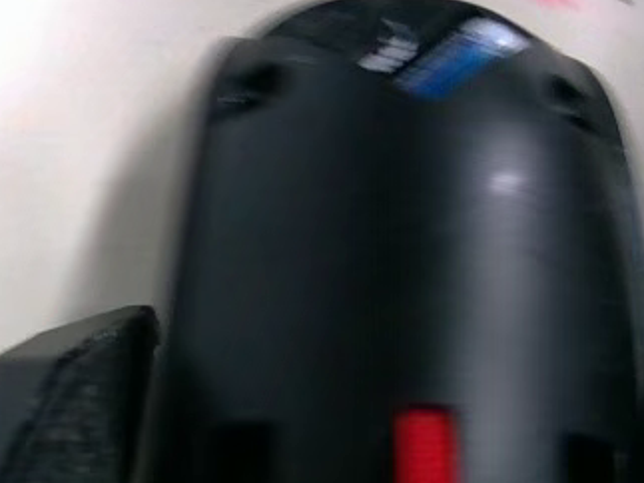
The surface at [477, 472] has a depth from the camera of 0.083 meters.
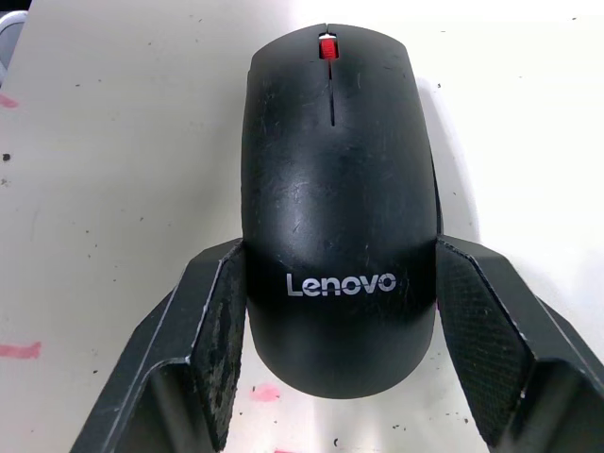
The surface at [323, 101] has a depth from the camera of 0.100 meters.
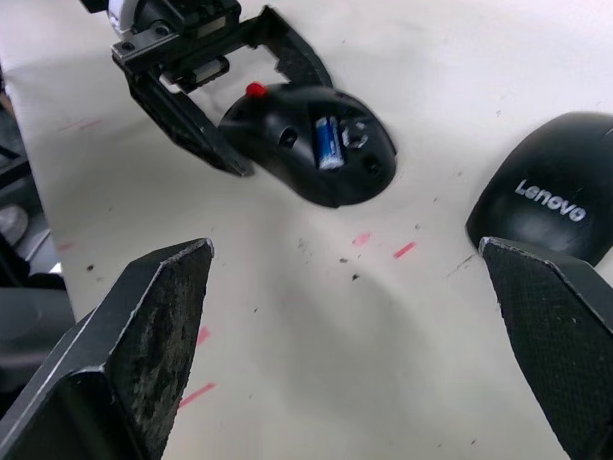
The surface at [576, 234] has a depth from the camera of 0.149 meters.
